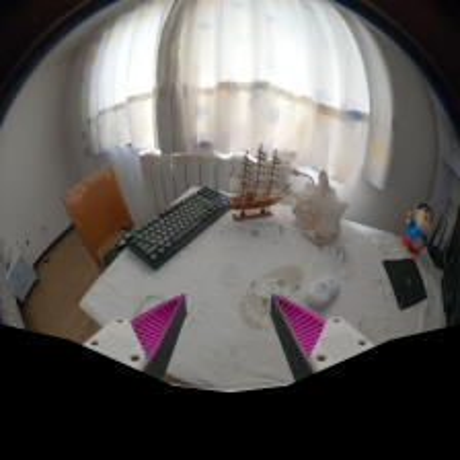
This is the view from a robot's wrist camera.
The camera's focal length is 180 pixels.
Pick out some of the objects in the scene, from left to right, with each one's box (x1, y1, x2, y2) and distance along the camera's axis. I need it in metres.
1. orange wooden chair: [62, 166, 133, 267], 0.707 m
2. black keyboard: [117, 187, 228, 269], 0.423 m
3. white radiator: [140, 150, 306, 216], 0.959 m
4. wooden model sailing ship: [228, 146, 290, 220], 0.517 m
5. large conch shell: [292, 170, 347, 244], 0.486 m
6. white computer mouse: [306, 275, 339, 308], 0.339 m

